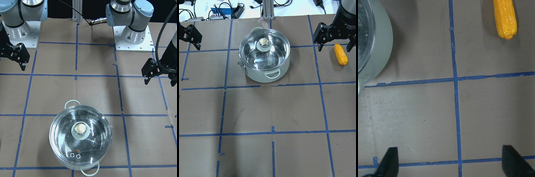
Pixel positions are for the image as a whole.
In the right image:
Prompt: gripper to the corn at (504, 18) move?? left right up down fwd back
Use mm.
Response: right: 147 / up: 199 / forward: 257

